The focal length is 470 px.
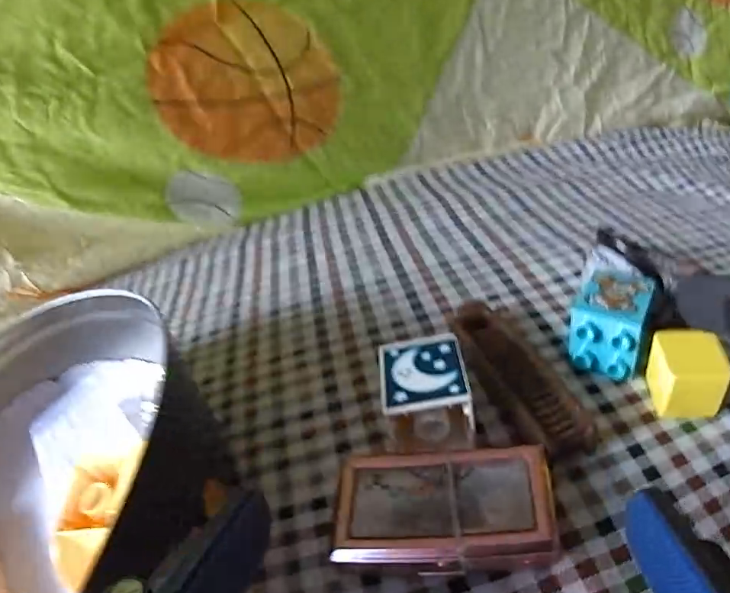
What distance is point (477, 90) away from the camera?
408mm

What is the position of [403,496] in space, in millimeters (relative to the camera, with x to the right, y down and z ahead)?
(11, 65, 142)

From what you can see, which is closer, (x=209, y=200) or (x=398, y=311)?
(x=398, y=311)

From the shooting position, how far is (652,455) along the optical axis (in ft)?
0.475

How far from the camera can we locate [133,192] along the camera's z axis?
1.248 feet

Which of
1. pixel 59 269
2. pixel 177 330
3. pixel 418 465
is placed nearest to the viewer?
pixel 418 465

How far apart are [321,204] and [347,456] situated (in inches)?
11.45

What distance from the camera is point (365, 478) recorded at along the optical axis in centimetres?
15.1

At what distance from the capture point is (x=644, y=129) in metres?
0.434

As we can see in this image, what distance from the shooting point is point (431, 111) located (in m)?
0.412

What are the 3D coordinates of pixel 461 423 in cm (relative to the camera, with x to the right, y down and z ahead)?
(3.4, 4.6, 16.0)

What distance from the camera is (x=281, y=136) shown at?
38.6 cm

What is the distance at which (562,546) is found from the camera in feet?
0.416

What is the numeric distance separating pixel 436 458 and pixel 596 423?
70mm

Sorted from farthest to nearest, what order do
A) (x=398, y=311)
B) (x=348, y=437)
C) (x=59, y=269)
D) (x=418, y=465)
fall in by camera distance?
(x=59, y=269), (x=398, y=311), (x=348, y=437), (x=418, y=465)

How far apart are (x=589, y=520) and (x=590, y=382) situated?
2.74 inches

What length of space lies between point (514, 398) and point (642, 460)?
0.057 meters

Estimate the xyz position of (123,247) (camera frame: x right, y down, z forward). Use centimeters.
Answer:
(-23.5, -5.3, 40.7)

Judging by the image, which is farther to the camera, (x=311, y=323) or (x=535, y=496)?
(x=311, y=323)

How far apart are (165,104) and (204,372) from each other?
229 millimetres

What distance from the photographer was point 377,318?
0.855ft

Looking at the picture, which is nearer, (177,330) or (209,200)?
(177,330)

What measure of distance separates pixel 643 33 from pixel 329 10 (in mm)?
333
